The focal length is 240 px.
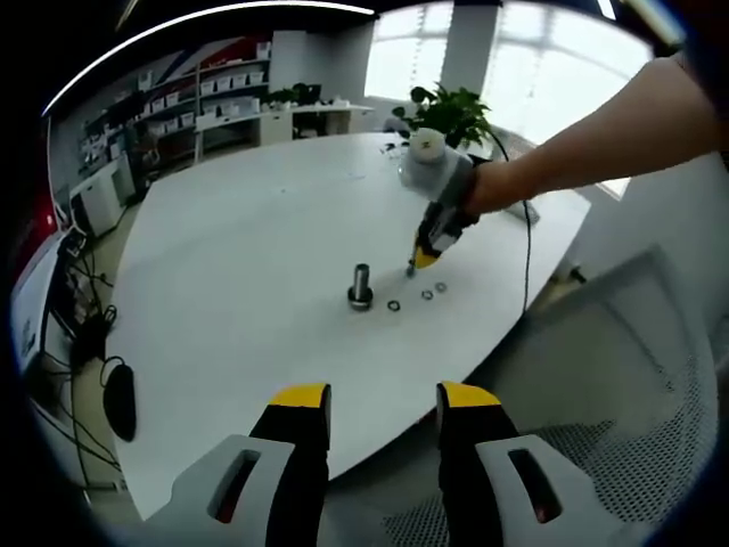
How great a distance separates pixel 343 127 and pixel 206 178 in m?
2.966

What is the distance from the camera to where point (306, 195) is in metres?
0.563

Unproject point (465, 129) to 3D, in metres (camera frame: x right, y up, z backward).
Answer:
(0.350, 0.613, -0.814)

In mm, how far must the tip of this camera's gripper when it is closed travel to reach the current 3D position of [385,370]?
161

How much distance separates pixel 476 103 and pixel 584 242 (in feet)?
5.771

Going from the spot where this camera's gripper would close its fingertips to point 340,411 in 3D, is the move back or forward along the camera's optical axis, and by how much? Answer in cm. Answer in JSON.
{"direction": "forward", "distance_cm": 10.7}

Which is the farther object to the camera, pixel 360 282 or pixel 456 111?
pixel 456 111

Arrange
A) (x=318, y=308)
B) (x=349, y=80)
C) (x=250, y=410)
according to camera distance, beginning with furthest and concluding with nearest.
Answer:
(x=349, y=80)
(x=318, y=308)
(x=250, y=410)

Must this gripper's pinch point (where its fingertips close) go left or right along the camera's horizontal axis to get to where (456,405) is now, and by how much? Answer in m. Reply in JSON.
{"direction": "right", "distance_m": 0.032}

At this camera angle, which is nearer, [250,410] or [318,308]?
[250,410]

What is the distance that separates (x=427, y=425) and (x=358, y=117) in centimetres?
360.4

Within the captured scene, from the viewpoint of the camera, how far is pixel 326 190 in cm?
59.1

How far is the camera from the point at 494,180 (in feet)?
0.766

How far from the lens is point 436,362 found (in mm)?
289

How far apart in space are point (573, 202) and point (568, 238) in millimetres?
712

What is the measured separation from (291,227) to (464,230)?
38.2cm

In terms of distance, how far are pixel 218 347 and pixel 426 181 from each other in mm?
326

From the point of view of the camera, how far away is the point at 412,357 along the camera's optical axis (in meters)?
0.291

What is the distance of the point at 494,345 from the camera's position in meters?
0.314

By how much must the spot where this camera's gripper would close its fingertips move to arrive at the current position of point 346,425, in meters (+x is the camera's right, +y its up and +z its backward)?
(-0.033, -0.105, -0.097)

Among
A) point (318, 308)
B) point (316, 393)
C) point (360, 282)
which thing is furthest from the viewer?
point (318, 308)

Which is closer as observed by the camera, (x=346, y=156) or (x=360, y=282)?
(x=360, y=282)

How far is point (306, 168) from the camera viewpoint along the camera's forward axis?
2.325 feet

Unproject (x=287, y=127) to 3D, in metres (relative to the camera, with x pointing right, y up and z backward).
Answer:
(-1.125, 1.840, -2.367)

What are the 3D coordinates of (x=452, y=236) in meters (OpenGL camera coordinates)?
(0.090, 0.052, -0.288)

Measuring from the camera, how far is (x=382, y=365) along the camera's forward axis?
0.279 m

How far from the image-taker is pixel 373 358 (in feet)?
0.932
